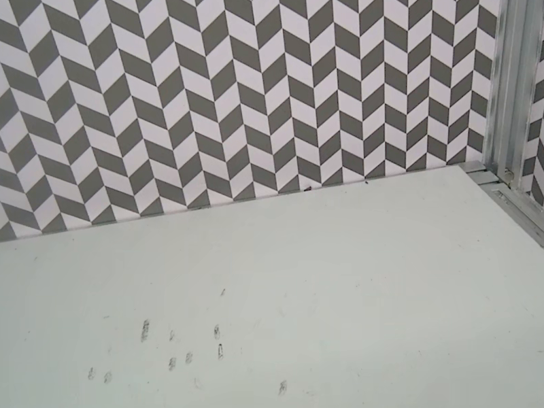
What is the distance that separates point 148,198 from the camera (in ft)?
1.61

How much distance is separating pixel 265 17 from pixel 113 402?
0.33 metres

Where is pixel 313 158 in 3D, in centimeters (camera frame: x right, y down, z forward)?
(4.7, -4.5, 49.5)

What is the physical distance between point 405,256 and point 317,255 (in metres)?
0.07

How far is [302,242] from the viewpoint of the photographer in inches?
15.76

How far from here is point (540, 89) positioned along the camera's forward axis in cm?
44.4

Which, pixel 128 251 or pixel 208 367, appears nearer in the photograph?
pixel 208 367

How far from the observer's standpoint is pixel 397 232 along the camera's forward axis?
39.8cm

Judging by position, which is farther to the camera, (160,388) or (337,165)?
(337,165)

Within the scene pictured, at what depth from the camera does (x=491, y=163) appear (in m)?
0.51

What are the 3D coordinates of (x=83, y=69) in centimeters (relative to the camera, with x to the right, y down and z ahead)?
(-17.4, -11.6, 43.6)

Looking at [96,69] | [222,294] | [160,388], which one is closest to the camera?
[160,388]

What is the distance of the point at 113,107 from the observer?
452 millimetres

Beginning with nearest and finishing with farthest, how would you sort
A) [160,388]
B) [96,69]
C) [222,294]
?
[160,388]
[222,294]
[96,69]

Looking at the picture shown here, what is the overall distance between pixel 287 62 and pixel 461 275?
9.65 inches

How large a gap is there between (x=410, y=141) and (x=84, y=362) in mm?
374

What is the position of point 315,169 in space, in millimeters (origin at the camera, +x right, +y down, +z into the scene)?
(50, -34, 501)

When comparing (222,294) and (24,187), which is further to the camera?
(24,187)

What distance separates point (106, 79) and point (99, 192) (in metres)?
0.11

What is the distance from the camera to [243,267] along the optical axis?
14.81 inches

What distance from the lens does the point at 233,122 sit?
1.533ft

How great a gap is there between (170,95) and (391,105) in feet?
0.74

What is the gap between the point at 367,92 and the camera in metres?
0.47
